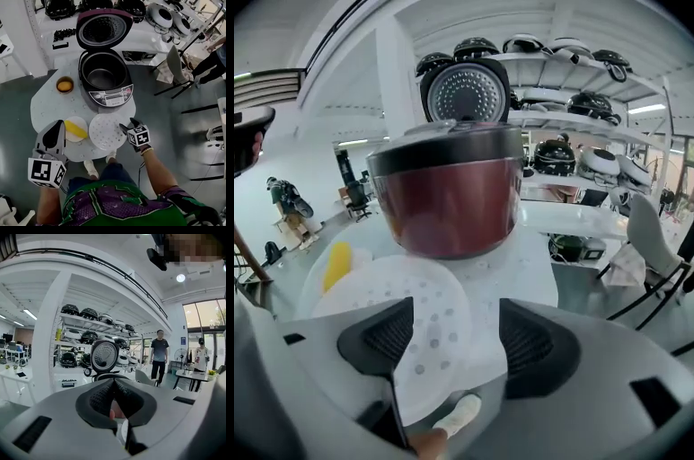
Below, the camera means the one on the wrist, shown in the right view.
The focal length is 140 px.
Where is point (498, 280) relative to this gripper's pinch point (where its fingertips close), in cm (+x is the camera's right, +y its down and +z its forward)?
(7.0, 2.2, 9.9)

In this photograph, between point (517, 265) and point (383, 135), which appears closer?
point (517, 265)

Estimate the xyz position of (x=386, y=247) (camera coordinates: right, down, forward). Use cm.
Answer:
(-18.7, 4.3, 29.9)

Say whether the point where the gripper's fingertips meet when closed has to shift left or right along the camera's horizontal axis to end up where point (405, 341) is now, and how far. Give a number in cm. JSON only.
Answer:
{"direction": "left", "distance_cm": 2.4}

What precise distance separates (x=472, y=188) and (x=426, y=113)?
1.317 feet

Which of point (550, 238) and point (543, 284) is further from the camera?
point (550, 238)

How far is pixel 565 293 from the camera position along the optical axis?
35.35 inches

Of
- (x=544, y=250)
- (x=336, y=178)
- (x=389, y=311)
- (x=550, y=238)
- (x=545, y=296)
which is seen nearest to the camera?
(x=389, y=311)

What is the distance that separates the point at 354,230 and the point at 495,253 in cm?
47.2

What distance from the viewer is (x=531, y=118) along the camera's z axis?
67.5 cm

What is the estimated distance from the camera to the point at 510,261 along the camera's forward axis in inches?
9.25

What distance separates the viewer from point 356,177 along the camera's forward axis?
4328 mm

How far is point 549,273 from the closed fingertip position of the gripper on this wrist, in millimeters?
189

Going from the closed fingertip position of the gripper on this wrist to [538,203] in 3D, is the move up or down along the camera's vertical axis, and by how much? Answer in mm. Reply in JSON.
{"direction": "up", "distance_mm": 359}

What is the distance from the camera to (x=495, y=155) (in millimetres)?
142

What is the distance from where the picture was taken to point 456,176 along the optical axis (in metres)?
0.139

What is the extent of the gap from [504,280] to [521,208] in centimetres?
130.4

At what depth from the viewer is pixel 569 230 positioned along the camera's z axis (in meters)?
0.968

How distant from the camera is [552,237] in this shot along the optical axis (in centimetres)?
137.8

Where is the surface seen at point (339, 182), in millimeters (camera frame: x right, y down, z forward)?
(-3614, -1417, 2921)

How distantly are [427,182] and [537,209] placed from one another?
1.421 m

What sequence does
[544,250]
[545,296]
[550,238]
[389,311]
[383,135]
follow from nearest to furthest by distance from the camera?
[389,311], [545,296], [544,250], [550,238], [383,135]

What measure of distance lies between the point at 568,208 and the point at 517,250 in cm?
147.4

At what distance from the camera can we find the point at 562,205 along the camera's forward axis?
1.363m

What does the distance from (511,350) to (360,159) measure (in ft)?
21.969

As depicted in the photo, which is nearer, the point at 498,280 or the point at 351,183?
the point at 498,280

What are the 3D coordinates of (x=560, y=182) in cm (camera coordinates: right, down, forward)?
(67.6, -32.9, 82.6)
